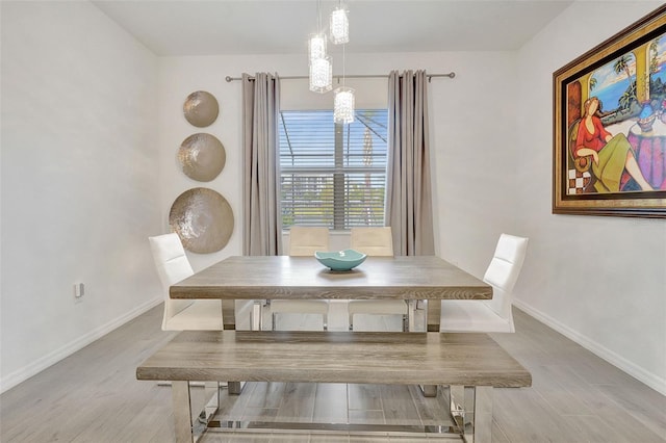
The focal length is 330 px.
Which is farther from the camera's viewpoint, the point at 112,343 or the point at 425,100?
the point at 425,100

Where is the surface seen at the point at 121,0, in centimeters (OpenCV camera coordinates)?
(-171, -179, 270)

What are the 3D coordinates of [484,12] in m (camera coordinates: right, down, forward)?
(1.31, -1.81, 2.89)

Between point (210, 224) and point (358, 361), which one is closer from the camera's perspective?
point (358, 361)

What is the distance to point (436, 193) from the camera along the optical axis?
3721 mm

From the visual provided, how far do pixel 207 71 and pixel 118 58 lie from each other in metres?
0.89

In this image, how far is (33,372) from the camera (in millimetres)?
2186

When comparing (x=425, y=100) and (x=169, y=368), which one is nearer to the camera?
(x=169, y=368)

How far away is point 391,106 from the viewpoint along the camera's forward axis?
140 inches

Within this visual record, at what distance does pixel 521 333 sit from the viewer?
9.45ft

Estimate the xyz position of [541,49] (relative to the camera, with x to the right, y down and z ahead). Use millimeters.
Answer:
(1988, -1641, 3184)

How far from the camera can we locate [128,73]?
3229 millimetres

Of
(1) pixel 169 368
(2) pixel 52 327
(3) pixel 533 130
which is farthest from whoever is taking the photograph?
(3) pixel 533 130

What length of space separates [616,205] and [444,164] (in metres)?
1.66

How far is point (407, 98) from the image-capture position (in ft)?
11.6

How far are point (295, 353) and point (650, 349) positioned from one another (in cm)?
221

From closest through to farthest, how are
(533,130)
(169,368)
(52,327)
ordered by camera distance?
(169,368) < (52,327) < (533,130)

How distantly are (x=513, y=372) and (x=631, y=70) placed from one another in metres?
2.16

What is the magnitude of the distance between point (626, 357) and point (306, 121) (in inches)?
134

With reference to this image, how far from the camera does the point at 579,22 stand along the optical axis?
2.68 meters

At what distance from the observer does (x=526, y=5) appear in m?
2.79

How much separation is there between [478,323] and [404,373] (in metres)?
0.77

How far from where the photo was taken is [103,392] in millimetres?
1985
